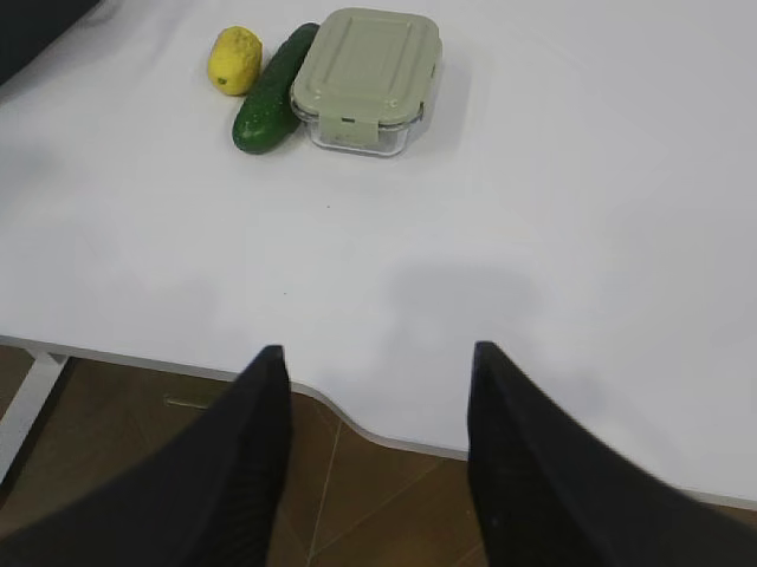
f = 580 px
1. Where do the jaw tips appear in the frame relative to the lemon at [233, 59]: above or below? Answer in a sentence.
The jaw tips appear below the lemon at [233, 59] in the frame.
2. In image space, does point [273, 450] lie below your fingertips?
Yes.
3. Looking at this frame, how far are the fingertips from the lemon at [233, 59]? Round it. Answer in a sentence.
The lemon at [233, 59] sits 44 cm from the gripper's fingertips.
